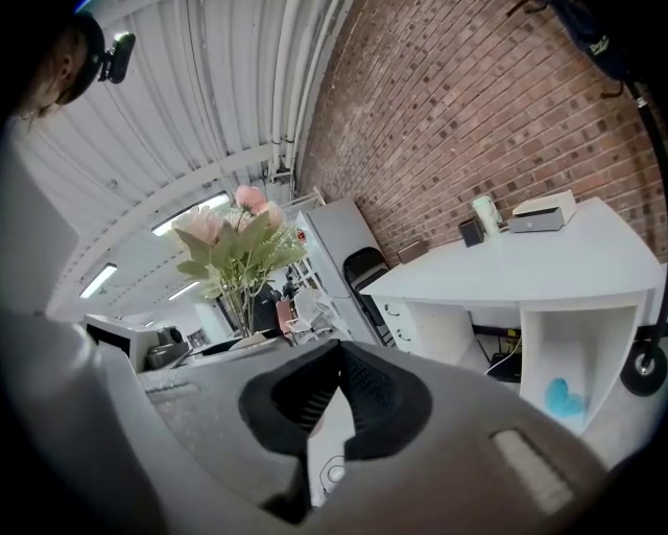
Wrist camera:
Could you estimate how far the flowers located at <241, 235> is from the camera?
About 14.9 centimeters.
The spot at pixel <263, 259> is how far from the camera?
About 17.8 centimeters.
Find the depth of the spot at pixel <384, 145>.
About 98.4 centimeters.
Estimate the distance that separates the flowers located at <241, 235> and the spot at pixel <281, 172>.
About 251.3 centimeters.
